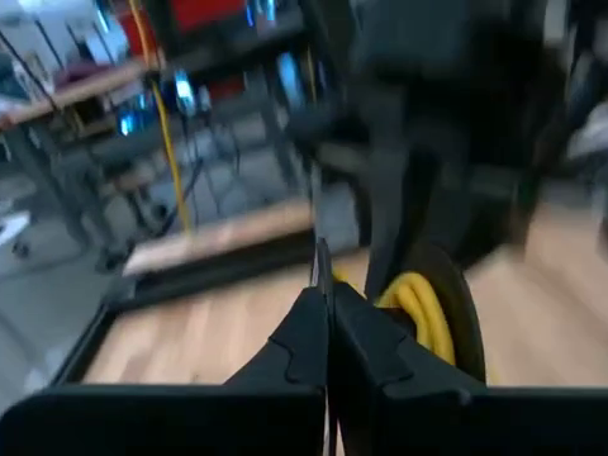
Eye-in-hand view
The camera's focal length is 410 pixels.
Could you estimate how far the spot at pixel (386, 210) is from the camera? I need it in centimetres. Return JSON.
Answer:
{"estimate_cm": 18}
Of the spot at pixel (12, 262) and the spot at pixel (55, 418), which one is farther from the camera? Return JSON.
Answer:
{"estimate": "spot at pixel (12, 262)"}
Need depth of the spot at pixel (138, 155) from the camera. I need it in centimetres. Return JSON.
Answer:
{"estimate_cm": 235}
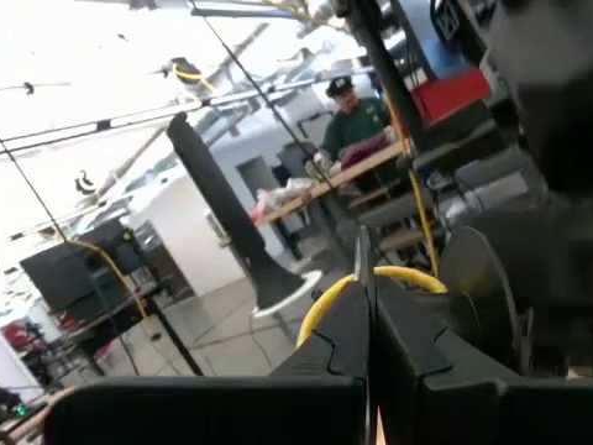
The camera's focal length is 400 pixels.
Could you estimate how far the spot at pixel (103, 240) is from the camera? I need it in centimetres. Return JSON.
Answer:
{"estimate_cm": 260}
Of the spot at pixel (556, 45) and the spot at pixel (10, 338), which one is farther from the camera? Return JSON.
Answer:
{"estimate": "spot at pixel (10, 338)"}
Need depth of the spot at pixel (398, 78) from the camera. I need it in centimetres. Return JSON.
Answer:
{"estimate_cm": 91}
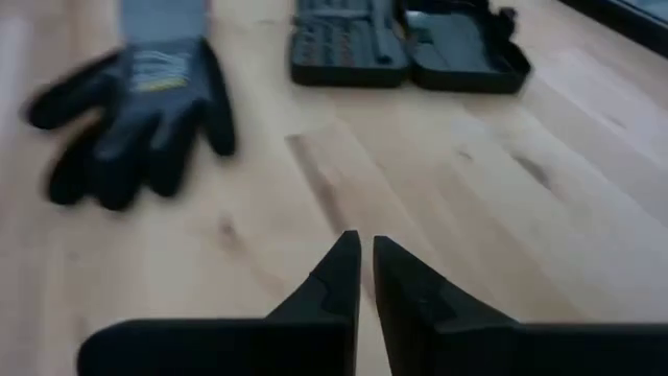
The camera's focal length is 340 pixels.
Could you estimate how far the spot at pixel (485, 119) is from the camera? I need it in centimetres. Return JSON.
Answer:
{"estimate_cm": 24}
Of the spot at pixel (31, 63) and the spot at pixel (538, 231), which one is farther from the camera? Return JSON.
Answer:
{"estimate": "spot at pixel (31, 63)"}
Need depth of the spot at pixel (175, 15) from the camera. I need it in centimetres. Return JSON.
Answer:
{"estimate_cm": 27}
